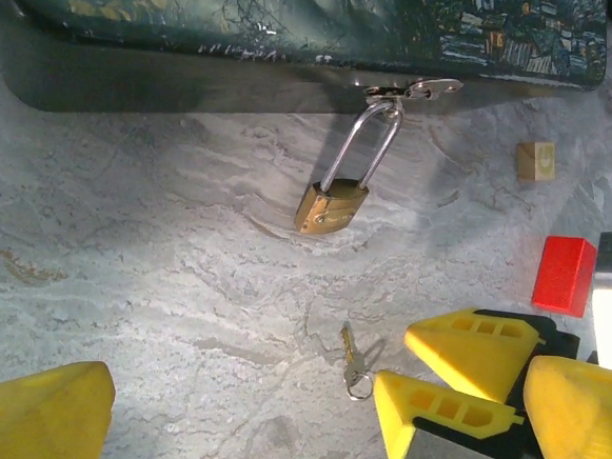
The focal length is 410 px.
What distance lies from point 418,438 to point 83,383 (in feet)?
0.41

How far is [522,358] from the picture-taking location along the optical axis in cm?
18.8

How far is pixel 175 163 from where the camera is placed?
168 mm

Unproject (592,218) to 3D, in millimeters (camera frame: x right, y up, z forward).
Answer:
(281, 11, 399)

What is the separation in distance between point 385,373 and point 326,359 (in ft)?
0.12

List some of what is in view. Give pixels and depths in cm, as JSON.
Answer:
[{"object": "red block", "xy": [563, 275], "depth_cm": 32.8}, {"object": "tan cube", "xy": [537, 159], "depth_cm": 30.5}, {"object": "brass padlock", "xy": [330, 207], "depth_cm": 18.7}, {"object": "key", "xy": [352, 359], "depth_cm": 22.9}, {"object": "painted box", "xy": [284, 16], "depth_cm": 9.6}]

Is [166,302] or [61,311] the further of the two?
[166,302]

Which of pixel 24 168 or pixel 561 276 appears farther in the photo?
pixel 561 276

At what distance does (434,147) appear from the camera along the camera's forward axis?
0.26m

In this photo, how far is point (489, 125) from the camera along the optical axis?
0.29 metres

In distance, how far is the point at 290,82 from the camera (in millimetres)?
123

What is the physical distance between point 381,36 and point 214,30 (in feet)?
0.16

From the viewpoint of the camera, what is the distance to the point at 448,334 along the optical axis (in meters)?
0.21

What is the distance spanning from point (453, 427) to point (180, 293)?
0.392 feet

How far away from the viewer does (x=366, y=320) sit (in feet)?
0.77

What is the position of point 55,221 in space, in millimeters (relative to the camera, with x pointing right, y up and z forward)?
(-89, 3, 146)

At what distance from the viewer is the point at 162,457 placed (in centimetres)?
17.3

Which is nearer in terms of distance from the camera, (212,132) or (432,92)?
(432,92)
